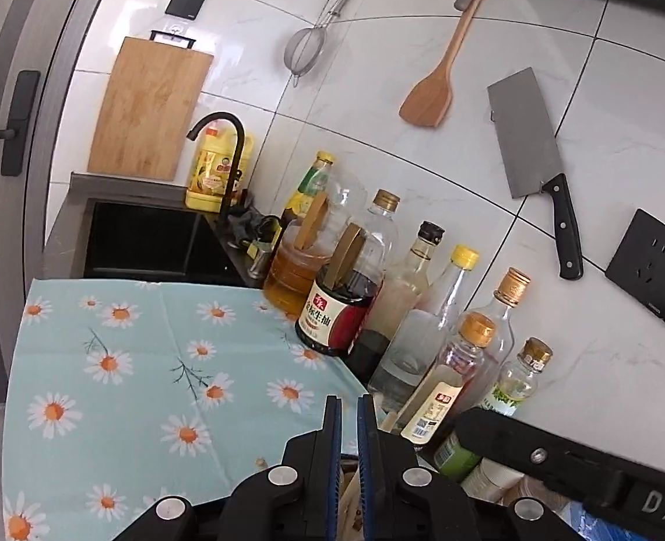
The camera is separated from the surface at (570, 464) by 85 mm.
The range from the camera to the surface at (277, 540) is 59 mm.
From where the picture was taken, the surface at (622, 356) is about 289 mm away.
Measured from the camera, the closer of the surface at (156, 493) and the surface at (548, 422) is the surface at (156, 493).
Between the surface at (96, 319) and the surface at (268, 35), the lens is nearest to the surface at (96, 319).
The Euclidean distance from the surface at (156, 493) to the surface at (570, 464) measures 311 mm.
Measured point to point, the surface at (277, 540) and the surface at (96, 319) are 465 mm apart.
